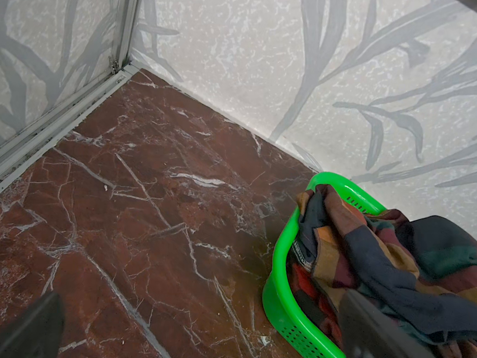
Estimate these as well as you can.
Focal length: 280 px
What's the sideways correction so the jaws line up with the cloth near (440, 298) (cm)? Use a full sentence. Measured left/right from the fingertips, the cloth near (440, 298) sits 24.2 centimetres right.
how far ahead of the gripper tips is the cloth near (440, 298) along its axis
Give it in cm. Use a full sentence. The forward distance from the fingertips along the approach axis to the cloth near (440, 298) is 12.2 centimetres.
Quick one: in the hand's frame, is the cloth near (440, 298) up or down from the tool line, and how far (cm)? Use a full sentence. The up/down move of the end effector in its own frame that lines it up with the cloth near (440, 298) is 16.0 centimetres down.
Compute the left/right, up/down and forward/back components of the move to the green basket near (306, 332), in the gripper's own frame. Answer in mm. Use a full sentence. In the end effector's own frame, reaching the green basket near (306, 332) takes a move of 106 millimetres right, 187 millimetres down and 108 millimetres forward.
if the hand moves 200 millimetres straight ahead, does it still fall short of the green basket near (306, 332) no
